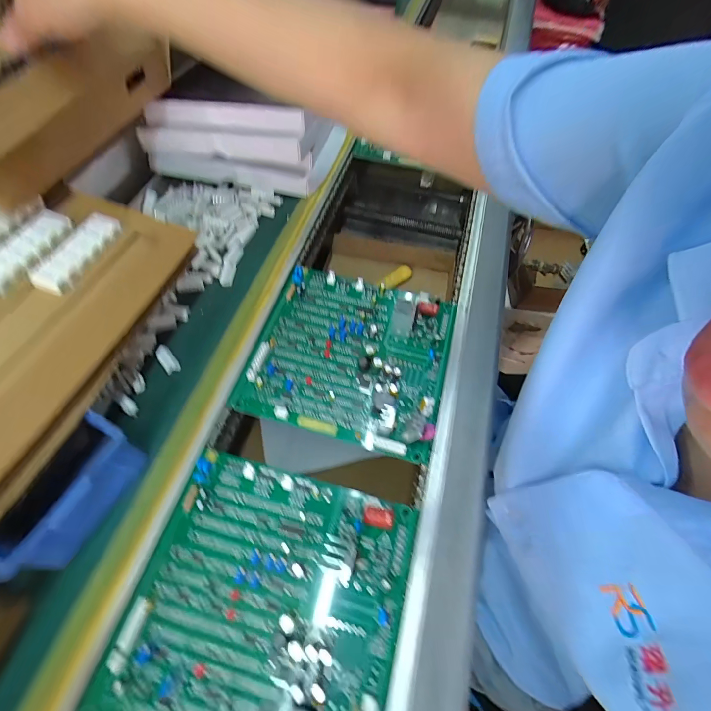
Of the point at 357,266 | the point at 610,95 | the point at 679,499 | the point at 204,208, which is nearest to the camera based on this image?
the point at 679,499

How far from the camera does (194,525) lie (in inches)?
10.78

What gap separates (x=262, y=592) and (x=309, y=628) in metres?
0.041

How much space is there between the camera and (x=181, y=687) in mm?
229

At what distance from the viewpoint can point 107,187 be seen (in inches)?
17.05

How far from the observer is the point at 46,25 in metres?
0.274

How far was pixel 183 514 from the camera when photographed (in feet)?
0.910

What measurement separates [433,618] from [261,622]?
121mm

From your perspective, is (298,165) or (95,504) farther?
(298,165)

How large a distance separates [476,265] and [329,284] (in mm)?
167

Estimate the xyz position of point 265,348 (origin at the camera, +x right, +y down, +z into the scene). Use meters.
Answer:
(-0.088, -0.007, 0.344)

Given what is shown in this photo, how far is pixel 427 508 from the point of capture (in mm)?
286

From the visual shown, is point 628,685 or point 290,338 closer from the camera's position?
point 628,685

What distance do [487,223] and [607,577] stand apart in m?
0.350

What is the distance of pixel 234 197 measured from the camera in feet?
1.491

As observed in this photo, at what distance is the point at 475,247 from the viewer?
1.355 feet

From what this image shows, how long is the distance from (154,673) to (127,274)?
11.93 inches

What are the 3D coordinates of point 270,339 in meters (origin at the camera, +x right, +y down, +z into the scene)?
(-0.086, -0.016, 0.355)

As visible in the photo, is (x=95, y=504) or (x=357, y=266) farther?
(x=357, y=266)

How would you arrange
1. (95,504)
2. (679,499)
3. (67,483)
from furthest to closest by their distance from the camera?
(67,483) > (95,504) > (679,499)

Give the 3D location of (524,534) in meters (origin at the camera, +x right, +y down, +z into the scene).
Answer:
(0.113, 0.119, 0.235)

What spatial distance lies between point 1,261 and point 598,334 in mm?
440

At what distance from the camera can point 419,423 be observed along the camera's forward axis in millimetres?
289
